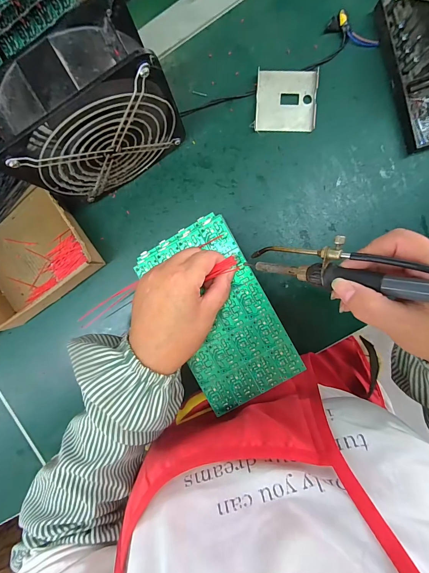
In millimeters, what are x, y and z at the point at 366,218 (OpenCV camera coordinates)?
(180, -81, 345)

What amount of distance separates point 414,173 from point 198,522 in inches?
16.11

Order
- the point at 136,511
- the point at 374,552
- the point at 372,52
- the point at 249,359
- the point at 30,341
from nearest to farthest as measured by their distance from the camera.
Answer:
the point at 374,552, the point at 136,511, the point at 249,359, the point at 372,52, the point at 30,341

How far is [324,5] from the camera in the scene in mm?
332

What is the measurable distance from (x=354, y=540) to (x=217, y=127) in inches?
15.58

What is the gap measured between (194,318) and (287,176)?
0.732ft

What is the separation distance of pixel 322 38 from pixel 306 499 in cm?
45.5

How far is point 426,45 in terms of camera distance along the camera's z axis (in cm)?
28.6

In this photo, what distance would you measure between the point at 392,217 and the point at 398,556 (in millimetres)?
314

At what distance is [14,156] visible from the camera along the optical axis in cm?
22.5

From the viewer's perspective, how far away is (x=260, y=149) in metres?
0.35

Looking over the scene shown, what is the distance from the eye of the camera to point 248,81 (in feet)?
1.12

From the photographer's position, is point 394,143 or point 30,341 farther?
point 30,341

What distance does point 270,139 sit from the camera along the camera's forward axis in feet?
1.13

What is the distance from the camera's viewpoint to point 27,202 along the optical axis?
36.8 centimetres

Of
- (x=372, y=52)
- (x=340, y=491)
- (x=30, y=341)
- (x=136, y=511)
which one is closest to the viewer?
(x=340, y=491)

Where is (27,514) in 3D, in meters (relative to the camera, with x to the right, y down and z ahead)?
(-0.170, 0.207, 0.259)

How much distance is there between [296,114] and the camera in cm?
33.9

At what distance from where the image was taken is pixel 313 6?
1.092 feet

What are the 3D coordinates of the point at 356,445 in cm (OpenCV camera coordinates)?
(10.8, 12.0, 21.8)

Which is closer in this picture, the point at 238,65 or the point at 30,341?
the point at 238,65

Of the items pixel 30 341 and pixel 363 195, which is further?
pixel 30 341

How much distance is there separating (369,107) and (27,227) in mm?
442
